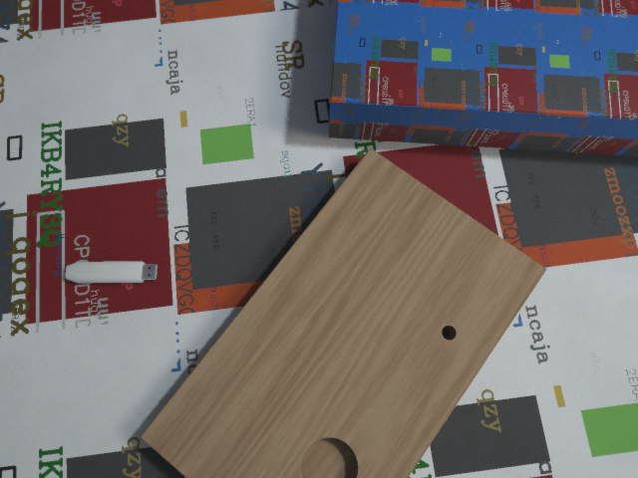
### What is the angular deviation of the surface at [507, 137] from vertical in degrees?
0

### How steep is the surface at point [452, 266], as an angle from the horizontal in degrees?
0

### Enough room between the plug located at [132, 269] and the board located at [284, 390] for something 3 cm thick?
yes

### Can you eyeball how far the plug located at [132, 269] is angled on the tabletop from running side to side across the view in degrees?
0

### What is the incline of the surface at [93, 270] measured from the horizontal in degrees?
0

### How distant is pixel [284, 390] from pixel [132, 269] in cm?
10

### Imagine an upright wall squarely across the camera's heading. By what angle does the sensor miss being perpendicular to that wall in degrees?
14

